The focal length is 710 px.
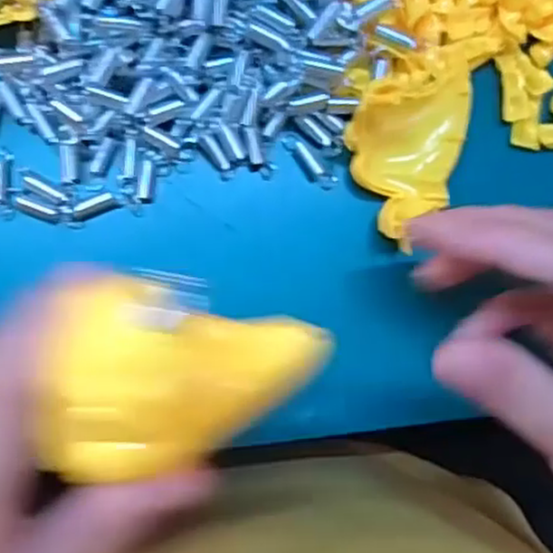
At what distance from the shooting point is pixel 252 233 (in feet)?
0.978

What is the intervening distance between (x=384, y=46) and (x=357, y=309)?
0.353ft

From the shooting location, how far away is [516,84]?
0.308 metres

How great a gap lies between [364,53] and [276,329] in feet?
0.521

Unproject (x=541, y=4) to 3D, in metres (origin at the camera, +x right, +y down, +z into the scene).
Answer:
(0.108, -0.111, 0.296)

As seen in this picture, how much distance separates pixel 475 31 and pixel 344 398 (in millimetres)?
162

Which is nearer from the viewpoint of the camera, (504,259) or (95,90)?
(504,259)

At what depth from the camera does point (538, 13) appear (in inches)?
11.58

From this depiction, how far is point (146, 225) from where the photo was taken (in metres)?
0.297

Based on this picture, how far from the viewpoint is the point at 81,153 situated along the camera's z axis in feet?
0.940

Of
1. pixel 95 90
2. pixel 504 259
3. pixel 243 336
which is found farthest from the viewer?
pixel 95 90

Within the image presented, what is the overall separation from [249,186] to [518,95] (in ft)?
0.396

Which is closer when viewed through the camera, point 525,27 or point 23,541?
point 23,541

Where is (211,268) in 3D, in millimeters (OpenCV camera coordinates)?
(-27, -3, 298)

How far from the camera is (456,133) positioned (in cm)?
29.6

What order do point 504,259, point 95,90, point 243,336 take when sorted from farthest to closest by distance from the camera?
1. point 95,90
2. point 504,259
3. point 243,336

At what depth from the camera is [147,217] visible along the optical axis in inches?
11.70

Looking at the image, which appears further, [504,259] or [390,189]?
[390,189]

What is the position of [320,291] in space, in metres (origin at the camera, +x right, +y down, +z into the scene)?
(0.018, 0.006, 0.299)

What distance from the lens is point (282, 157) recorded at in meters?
0.303

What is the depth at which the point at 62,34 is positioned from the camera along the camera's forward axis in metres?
0.263

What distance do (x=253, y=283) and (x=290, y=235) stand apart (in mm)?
25

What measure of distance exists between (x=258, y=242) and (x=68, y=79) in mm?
100
